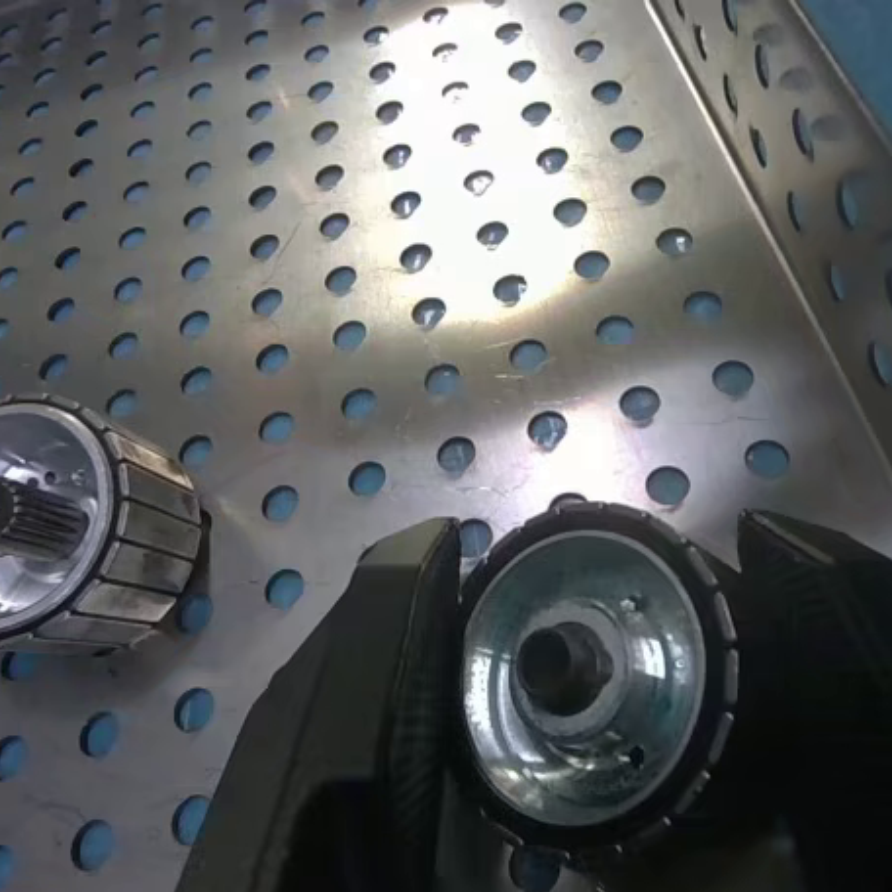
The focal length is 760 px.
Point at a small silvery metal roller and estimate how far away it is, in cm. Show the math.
Pixel: (595, 675)
Opposite edges: (599, 503), (599, 855)
Size in pixels = 855 - 503 = 352 px
Actual size ≈ 4.3 cm
Depth = focal length × actual size / size in pixels = 760 × 4.3 / 352 = 9.3 cm
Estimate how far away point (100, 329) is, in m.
0.146
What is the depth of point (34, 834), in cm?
10.4
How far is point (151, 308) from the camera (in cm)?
14.6
